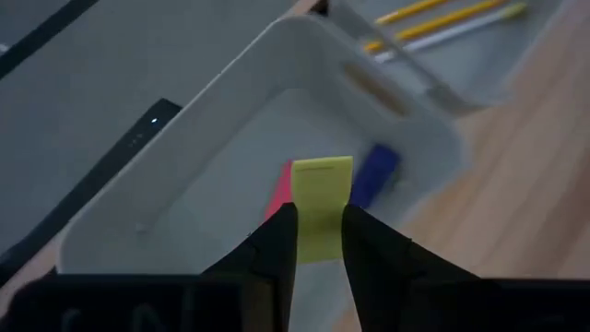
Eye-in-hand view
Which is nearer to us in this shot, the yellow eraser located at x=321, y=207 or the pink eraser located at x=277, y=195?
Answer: The yellow eraser.
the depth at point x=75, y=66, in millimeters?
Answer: About 1093 mm.
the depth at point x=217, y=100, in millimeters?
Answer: About 175 mm.
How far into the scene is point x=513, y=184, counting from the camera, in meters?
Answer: About 0.252 m.
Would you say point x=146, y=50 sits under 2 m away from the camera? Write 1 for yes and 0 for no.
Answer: 1
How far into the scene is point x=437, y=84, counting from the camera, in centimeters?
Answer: About 17.8 cm.
